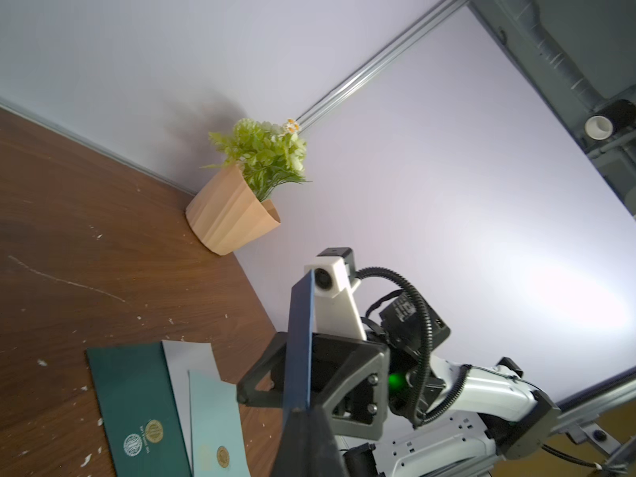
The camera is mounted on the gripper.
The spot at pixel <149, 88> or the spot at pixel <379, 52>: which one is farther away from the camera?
The spot at pixel <379, 52> is more distant.
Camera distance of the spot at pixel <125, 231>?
It's about 42.7 centimetres away.
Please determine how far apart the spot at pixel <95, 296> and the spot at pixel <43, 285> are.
Around 5.2 centimetres.
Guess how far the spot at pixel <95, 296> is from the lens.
Around 31.5 centimetres.
